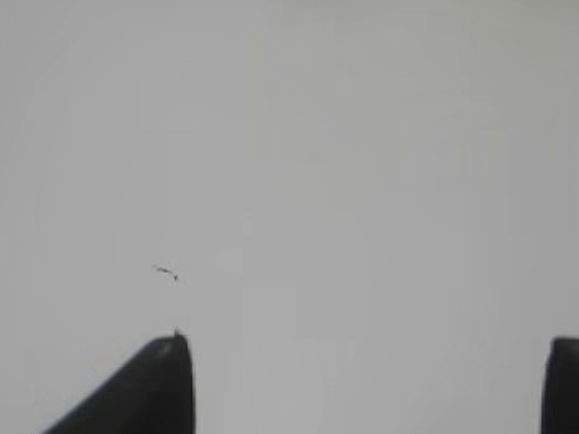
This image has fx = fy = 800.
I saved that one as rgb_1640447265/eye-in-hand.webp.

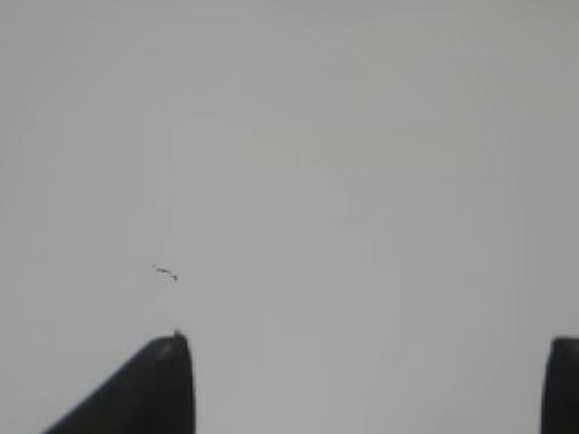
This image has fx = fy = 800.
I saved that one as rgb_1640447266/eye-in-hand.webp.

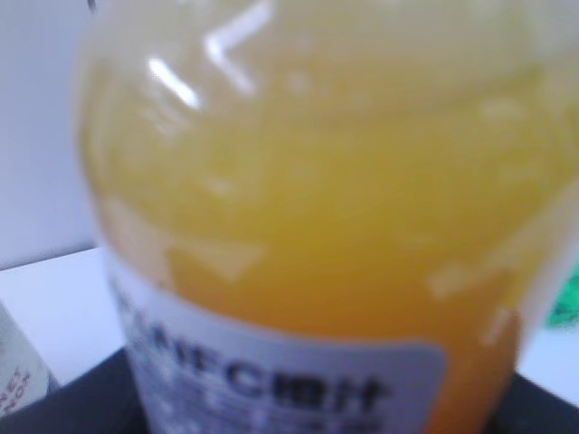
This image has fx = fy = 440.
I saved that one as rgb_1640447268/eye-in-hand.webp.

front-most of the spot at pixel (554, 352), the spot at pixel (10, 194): the spot at pixel (554, 352)
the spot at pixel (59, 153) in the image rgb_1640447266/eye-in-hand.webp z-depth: 447 mm
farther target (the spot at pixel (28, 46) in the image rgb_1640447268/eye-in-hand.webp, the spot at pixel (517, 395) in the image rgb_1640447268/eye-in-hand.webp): the spot at pixel (28, 46) in the image rgb_1640447268/eye-in-hand.webp
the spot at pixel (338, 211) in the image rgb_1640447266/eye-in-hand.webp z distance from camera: 413 mm
